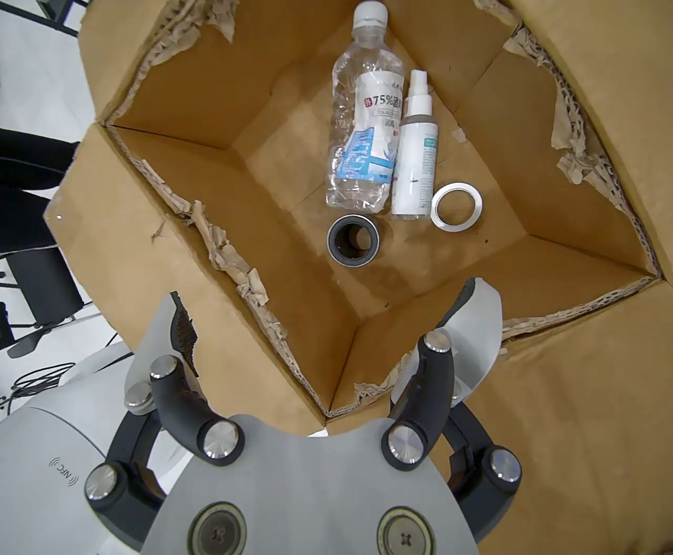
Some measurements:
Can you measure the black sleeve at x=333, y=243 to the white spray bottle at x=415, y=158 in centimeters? 11.2
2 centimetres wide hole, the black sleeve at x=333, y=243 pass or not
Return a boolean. false
